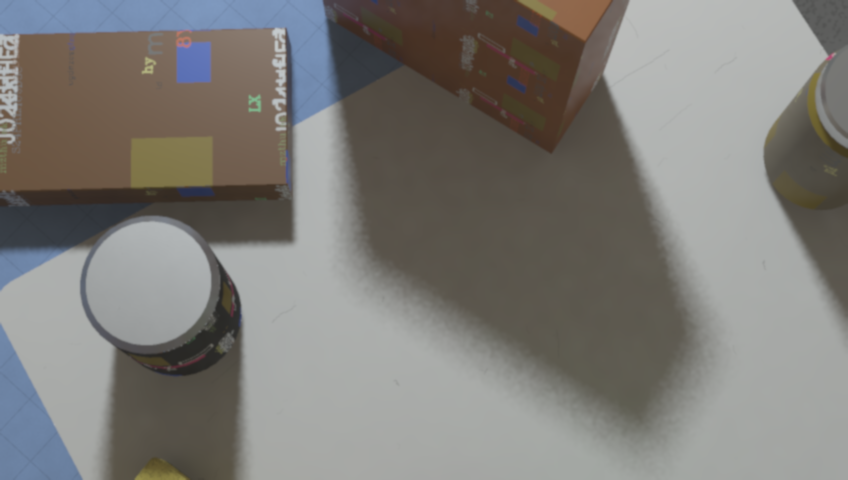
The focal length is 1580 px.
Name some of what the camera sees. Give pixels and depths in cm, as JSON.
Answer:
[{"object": "can", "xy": [161, 296], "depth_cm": 83.0}]

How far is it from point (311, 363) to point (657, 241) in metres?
0.219

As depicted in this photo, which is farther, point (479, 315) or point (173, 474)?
point (479, 315)

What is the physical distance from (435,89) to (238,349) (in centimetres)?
19.8

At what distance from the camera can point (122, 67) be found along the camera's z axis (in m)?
0.931

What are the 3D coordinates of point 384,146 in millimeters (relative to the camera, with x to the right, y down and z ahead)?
(-24, -57, 960)

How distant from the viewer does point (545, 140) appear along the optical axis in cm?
93.9

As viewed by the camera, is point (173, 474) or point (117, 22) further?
point (117, 22)

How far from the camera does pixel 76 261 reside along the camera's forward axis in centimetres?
94.6

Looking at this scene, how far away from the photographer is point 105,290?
2.725ft

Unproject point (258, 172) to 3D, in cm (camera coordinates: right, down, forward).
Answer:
(-9.6, -3.9, 91.8)

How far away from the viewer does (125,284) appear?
2.727 feet

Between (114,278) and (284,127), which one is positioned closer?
(114,278)

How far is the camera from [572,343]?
0.936 m

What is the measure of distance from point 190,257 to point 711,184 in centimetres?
32.3

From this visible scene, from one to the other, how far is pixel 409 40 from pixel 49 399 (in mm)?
298

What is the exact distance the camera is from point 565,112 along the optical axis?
87.6 centimetres

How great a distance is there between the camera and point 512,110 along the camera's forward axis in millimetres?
923
